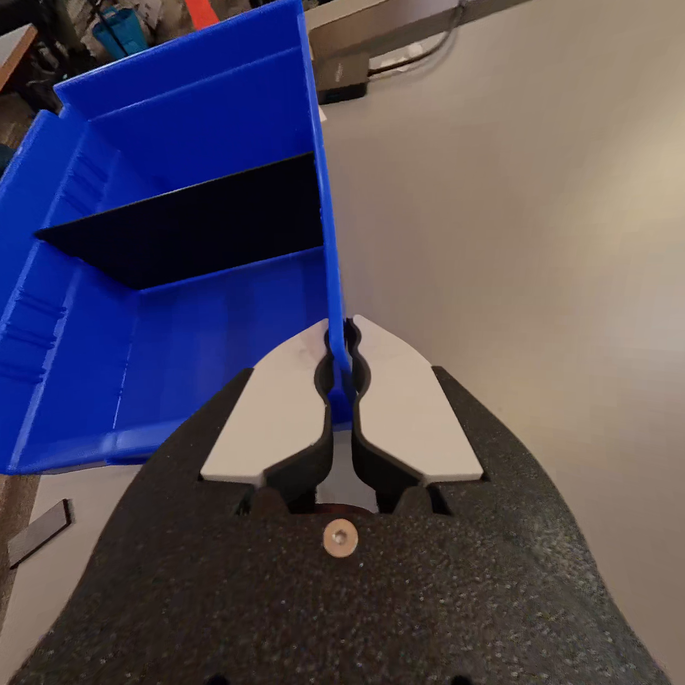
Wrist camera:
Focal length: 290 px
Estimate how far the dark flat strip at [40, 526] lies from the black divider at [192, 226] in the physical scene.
23.0 cm
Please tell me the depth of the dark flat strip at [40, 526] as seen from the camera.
19.6 cm
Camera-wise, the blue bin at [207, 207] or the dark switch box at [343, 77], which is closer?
The blue bin
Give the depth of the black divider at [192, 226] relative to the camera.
20.0 cm
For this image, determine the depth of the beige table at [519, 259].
20.1 cm
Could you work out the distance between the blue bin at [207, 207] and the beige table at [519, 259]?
21.4 cm
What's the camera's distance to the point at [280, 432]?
7.3 cm
